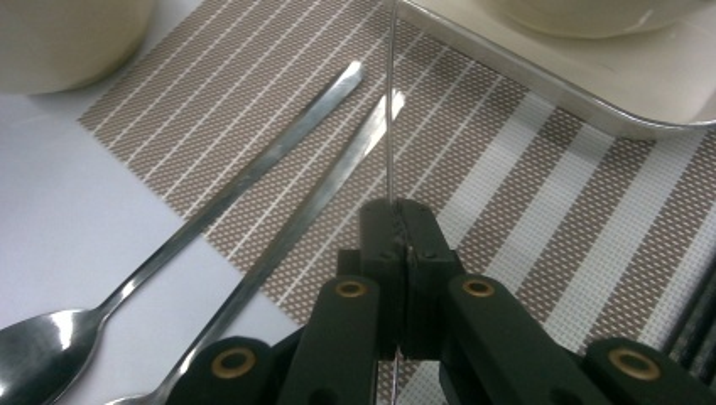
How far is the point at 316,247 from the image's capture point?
0.128 meters

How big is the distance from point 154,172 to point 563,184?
154mm

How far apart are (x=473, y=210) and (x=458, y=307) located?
67 millimetres

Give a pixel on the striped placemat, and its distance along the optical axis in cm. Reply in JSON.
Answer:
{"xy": [541, 203], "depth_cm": 12.4}

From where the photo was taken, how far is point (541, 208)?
0.123 m

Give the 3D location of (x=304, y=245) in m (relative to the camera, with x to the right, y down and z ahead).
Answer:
(-0.018, 0.015, 0.129)

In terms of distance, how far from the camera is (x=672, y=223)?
116 mm

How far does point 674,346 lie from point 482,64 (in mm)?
112

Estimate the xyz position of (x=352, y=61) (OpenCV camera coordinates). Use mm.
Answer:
(-2, -59, 153)

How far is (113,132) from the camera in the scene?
15.7 centimetres

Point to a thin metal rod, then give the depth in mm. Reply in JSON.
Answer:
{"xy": [389, 93], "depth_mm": 146}

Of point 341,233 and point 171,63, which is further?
point 171,63

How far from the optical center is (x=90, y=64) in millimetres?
151

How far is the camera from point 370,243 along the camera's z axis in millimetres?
82

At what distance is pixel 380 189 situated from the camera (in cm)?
13.2

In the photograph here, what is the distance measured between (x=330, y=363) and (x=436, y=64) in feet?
0.421

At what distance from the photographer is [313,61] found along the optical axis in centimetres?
15.6

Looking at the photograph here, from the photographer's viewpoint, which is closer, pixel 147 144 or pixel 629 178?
pixel 629 178

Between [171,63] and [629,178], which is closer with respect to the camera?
[629,178]
